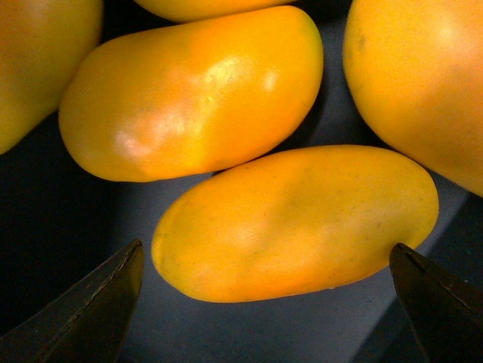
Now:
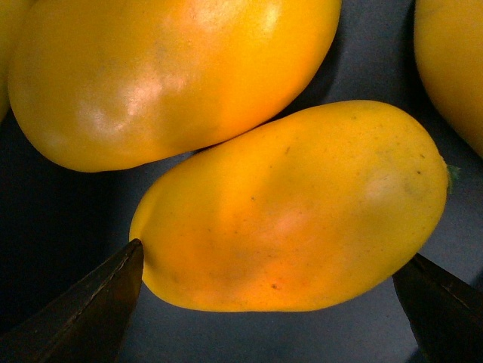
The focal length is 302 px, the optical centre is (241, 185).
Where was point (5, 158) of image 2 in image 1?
[38, 152]
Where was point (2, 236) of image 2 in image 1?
[30, 220]
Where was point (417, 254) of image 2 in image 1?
on the gripper
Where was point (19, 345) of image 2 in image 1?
on the gripper
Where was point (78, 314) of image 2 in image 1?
on the gripper
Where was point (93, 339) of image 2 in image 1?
on the gripper
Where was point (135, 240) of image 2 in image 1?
on the gripper
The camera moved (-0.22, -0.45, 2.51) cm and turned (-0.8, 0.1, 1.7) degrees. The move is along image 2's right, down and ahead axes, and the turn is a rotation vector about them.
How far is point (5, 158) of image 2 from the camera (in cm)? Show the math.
Same point in image 1: (38, 152)
Lens distortion: small
Without the rotation = (38, 152) rotated by (0.8, -0.1, -1.7) degrees = (36, 154)
Shift in x = 36 - 5 = 31 px
Pixels from centre = 36 - 241 = -205 px
Depth = (focal length * move right - pixels from centre * move ahead) / shift = (302 * (-0.22) - (-205) * 2.51) / 31 = (-66.44 - (-514.55)) / 31 = 448.11 / 31 = 14.5 cm
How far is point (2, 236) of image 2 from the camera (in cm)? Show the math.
Same point in image 1: (30, 220)
Lens distortion: small
Without the rotation = (30, 220) rotated by (0.8, -0.1, -1.7) degrees = (31, 222)
Shift in x = 31 - 2 = 29 px
Pixels from centre = 31 - 241 = -210 px
Depth = (focal length * move right - pixels from centre * move ahead) / shift = (302 * (-0.22) - (-210) * 2.51) / 29 = (-66.44 - (-527.1)) / 29 = 460.66 / 29 = 15.9 cm
